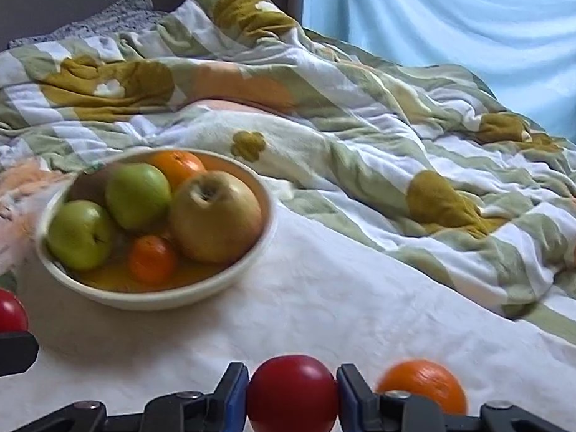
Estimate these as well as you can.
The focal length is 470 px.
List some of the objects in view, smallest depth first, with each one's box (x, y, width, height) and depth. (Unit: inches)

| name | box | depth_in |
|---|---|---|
| orange fruit | [376, 359, 92, 56] | 9.8 |
| green apple | [46, 200, 69, 71] | 12.3 |
| orange fruit | [128, 235, 50, 51] | 12.6 |
| green apple | [105, 163, 67, 68] | 13.0 |
| orange fruit | [150, 150, 56, 41] | 14.7 |

